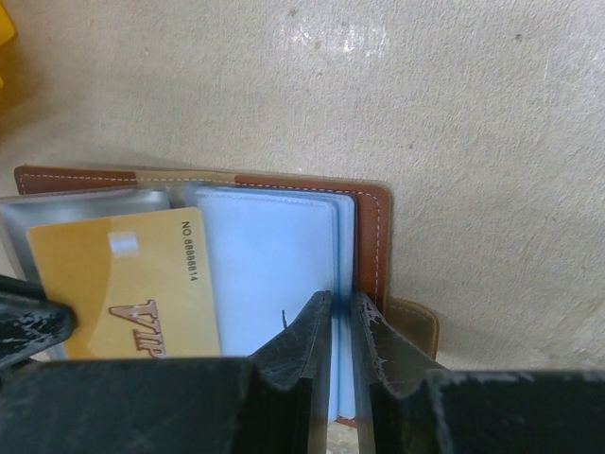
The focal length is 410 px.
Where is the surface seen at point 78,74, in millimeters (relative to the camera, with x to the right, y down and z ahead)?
(-90, -62, 176)

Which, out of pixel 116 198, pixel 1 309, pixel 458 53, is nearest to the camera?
pixel 458 53

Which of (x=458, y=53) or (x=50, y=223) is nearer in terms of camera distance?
(x=458, y=53)

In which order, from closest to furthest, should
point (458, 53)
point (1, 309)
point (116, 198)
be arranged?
point (458, 53)
point (1, 309)
point (116, 198)

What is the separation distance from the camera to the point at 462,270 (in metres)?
0.13

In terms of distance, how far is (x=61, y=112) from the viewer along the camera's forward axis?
0.615 ft

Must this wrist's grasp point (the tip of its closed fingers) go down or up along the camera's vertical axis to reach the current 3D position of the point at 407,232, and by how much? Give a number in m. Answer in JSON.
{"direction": "up", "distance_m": 0.026}

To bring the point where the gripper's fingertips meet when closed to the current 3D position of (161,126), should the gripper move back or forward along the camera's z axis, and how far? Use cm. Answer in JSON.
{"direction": "forward", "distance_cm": 2.0}

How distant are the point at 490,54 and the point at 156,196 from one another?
0.411 feet

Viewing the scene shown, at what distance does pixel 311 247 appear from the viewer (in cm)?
14.6

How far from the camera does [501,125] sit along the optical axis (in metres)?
0.12

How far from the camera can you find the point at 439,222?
0.13 m

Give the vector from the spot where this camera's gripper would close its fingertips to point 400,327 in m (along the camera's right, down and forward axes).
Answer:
(0.022, 0.009, 0.002)

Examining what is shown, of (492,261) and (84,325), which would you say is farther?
(84,325)

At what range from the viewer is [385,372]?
0.07 meters

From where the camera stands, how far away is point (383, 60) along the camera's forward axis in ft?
0.41

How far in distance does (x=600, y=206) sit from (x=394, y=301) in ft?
0.24

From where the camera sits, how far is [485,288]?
0.433 feet

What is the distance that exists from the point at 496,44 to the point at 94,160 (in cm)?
16.6

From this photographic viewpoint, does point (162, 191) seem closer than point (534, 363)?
No

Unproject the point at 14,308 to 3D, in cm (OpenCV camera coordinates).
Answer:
(-9.0, 2.6, 13.9)

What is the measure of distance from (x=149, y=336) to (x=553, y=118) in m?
0.16

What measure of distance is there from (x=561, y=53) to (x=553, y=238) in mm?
53

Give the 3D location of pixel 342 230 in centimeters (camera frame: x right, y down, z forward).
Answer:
(1.4, 0.1, 14.1)

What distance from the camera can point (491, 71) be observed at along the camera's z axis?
11.2 centimetres

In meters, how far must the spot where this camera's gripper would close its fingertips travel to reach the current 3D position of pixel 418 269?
0.03

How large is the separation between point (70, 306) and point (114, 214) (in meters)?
0.04
